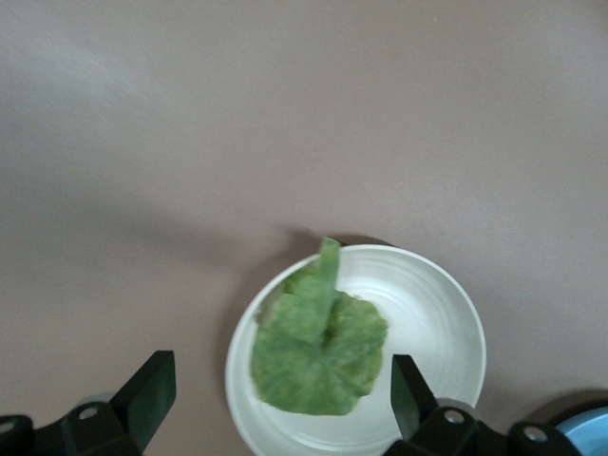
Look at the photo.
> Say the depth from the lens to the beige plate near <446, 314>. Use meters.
Roughly 0.290 m.
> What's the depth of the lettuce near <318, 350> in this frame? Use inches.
Roughly 11.0 in.
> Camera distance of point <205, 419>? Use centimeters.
Roughly 29.6 cm.
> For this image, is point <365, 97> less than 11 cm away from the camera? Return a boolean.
False
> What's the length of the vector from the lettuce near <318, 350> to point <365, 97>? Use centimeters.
Roughly 19.1 cm.
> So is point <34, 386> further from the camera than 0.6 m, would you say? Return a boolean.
False
